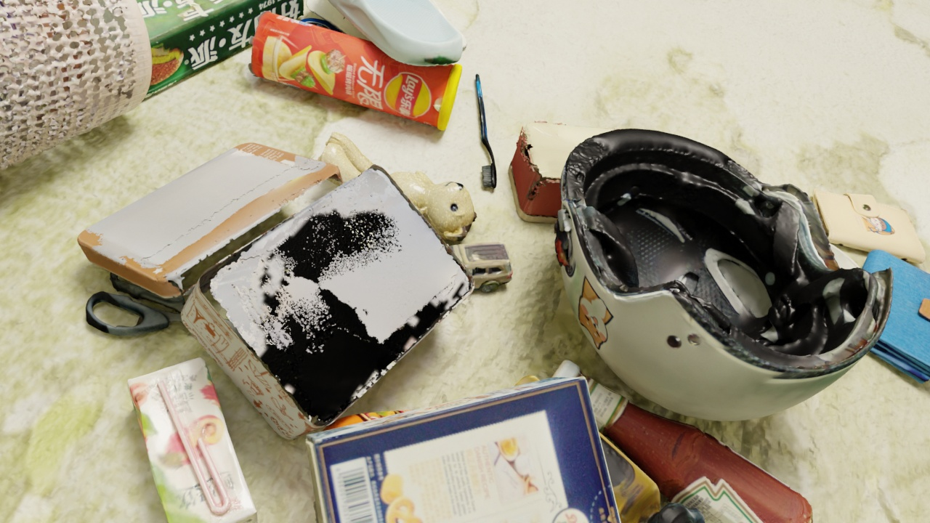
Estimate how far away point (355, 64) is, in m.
0.67
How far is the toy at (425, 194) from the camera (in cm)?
61.7
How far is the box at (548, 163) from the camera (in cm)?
67.8
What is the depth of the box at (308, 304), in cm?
51.1
